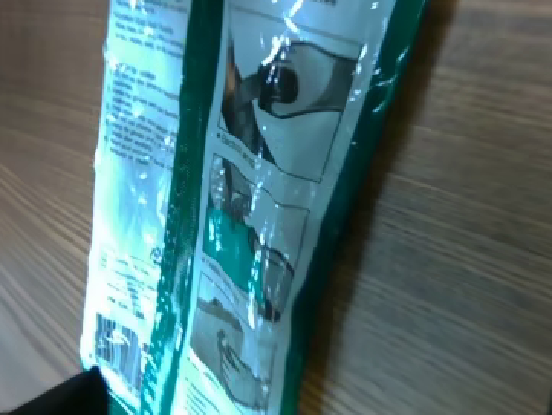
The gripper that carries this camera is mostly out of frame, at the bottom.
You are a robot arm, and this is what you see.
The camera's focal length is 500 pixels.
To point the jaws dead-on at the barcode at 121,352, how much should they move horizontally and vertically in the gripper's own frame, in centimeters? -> 9.8 centimeters left / 8.4 centimeters down
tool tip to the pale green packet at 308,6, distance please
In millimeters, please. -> Approximately 97 millimeters
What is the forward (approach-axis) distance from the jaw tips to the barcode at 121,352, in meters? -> Approximately 0.112 meters
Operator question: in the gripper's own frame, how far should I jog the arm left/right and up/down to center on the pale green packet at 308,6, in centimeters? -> 0.6 centimeters left / 6.7 centimeters up
